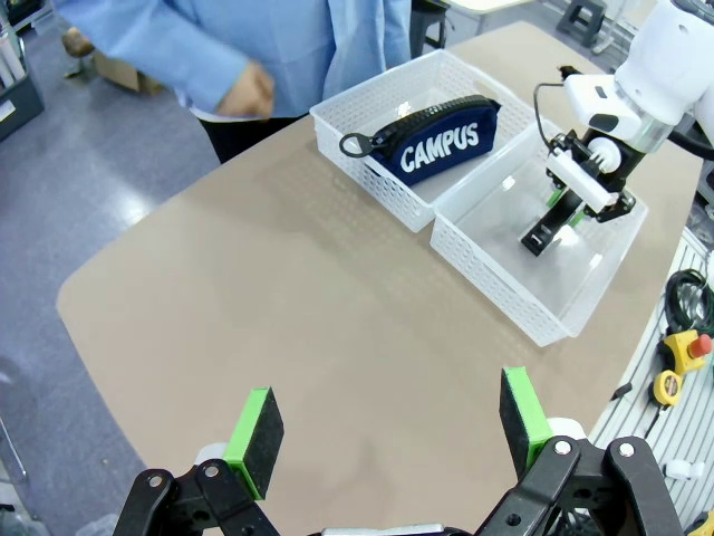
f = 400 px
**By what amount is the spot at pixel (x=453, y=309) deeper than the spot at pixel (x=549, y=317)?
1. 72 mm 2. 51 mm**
1. 72 mm

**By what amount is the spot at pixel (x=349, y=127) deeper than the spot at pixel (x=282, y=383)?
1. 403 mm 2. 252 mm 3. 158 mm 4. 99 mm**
3. 158 mm

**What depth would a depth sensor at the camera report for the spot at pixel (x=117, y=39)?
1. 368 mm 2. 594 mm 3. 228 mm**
1. 368 mm

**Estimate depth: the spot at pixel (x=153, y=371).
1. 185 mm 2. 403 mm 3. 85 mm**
2. 403 mm

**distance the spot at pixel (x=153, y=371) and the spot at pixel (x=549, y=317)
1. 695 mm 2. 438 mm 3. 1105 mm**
2. 438 mm

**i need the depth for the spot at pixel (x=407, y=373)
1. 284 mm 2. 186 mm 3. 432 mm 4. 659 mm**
3. 432 mm

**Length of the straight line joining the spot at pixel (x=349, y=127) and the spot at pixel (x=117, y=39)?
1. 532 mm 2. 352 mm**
2. 352 mm

